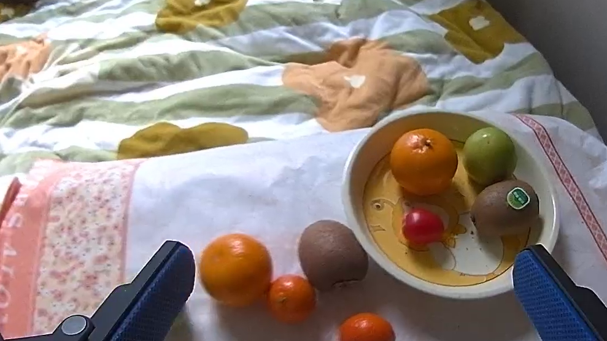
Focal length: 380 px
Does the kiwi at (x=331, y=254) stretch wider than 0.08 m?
no
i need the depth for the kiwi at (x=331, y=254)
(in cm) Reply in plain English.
In camera coordinates, the kiwi at (x=331, y=254) has a depth of 26.9 cm.
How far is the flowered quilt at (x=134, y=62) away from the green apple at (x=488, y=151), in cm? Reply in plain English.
The segment joining the flowered quilt at (x=134, y=62) and the green apple at (x=488, y=151) has a length of 73.6 cm.
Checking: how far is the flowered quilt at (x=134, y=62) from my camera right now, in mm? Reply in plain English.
Relative to the camera, the flowered quilt at (x=134, y=62) sits at a depth of 712 mm.
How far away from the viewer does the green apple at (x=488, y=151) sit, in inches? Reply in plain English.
The green apple at (x=488, y=151) appears at a camera distance of 12.9 in.
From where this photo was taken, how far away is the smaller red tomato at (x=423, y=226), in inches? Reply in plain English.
Relative to the camera, the smaller red tomato at (x=423, y=226) sits at a depth of 11.8 in.
